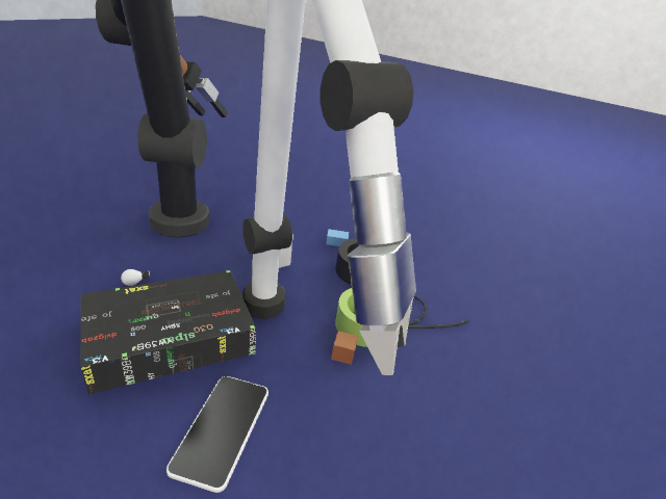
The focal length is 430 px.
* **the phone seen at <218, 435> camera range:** 56.0 cm
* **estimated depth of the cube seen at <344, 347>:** 68.3 cm
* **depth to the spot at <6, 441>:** 52.7 cm
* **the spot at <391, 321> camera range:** 37.2 cm
